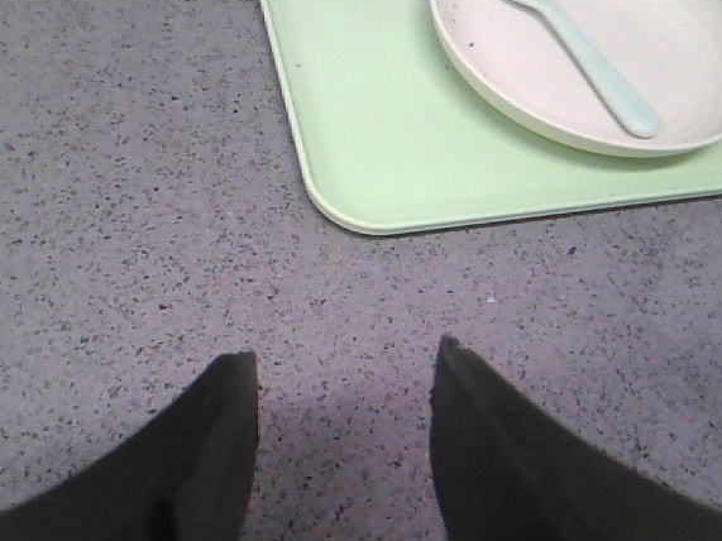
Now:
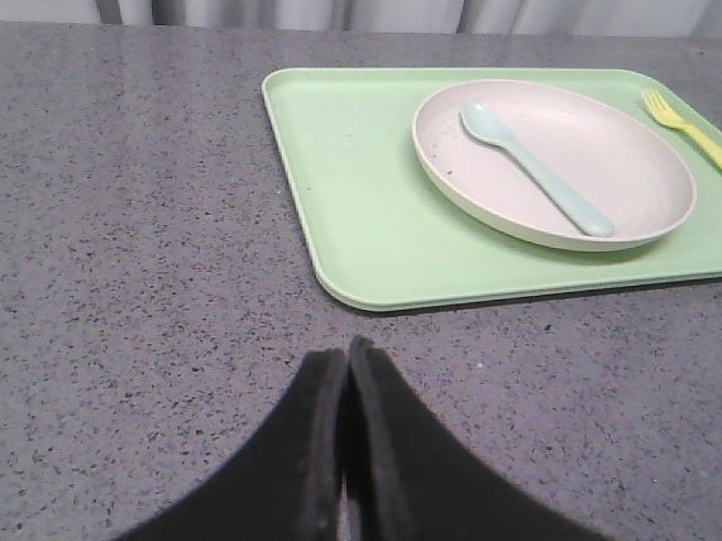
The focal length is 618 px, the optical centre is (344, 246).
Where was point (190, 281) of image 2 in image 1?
[154, 191]
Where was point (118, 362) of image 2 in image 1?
[70, 297]
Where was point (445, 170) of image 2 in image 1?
[466, 41]
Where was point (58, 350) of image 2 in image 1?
out of view
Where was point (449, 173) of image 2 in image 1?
[470, 46]
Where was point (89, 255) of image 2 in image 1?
[30, 156]
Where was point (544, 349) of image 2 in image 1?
[566, 278]
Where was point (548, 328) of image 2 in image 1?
[572, 251]
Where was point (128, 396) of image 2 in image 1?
[84, 341]
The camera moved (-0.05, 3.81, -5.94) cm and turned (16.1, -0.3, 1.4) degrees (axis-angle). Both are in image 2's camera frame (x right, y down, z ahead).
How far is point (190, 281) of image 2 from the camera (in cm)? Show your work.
Match in image 1: (154, 191)
Lens distortion: small
Without the rotation = (154, 191) rotated by (-16.1, 0.3, -1.4) degrees = (155, 371)
Shift in y = 371 - 281 = 90 px
Pixels from centre = 371 - 246 = 125 px
Depth = (focal length × move down - pixels from centre × move ahead) / shift = (618 × 3.81 - 125 × (-5.94)) / 90 = (2354.58 - (-742.5)) / 90 = 3097.08 / 90 = 34.4 cm
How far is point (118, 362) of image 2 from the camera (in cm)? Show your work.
Match in image 1: (70, 297)
Lens distortion: small
Without the rotation = (70, 297) rotated by (-16.1, 0.3, -1.4) degrees = (59, 488)
Shift in y = 488 - 362 = 126 px
Pixels from centre = 488 - 246 = 242 px
Depth = (focal length × move down - pixels from centre × move ahead) / shift = (618 × 3.81 - 242 × (-5.94)) / 126 = (2354.58 - (-1437.48)) / 126 = 3792.06 / 126 = 30.1 cm
